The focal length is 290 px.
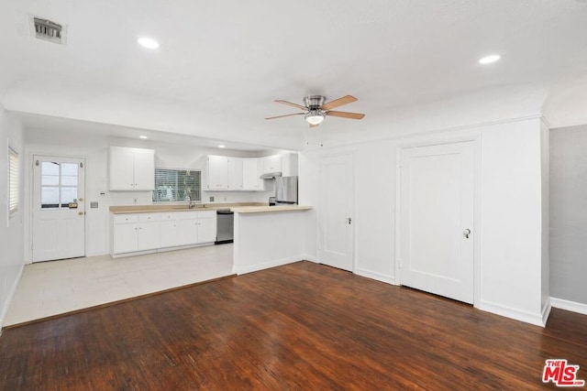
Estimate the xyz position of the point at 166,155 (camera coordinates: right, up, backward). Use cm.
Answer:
(-293, 93, -659)

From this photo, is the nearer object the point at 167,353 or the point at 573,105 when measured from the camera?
the point at 167,353

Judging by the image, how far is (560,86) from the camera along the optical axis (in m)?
2.81

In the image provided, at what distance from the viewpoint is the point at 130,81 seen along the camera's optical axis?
294cm

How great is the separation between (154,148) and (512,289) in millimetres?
6767

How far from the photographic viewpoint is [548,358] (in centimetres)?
240

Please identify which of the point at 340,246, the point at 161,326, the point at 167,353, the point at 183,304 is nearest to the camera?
the point at 167,353

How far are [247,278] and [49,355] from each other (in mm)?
2454

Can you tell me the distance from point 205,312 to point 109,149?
14.1 feet

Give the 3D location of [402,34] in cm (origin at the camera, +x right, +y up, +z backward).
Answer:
(76, 114, -201)

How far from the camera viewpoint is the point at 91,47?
2.22 m

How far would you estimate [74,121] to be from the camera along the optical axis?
3387 millimetres

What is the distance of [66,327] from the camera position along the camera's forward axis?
9.42ft

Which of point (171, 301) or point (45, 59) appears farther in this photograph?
point (171, 301)

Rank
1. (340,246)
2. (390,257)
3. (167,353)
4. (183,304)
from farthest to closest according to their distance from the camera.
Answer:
1. (340,246)
2. (390,257)
3. (183,304)
4. (167,353)

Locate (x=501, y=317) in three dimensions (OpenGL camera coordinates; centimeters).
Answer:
(232, -136, -319)

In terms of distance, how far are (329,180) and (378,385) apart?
3.58 m

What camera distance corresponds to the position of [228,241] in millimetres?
7086

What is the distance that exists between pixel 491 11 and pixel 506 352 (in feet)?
8.77

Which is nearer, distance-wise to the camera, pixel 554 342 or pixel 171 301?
pixel 554 342

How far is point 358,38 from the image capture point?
6.83ft

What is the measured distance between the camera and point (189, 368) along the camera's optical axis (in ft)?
7.32

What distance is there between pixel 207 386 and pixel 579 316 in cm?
403
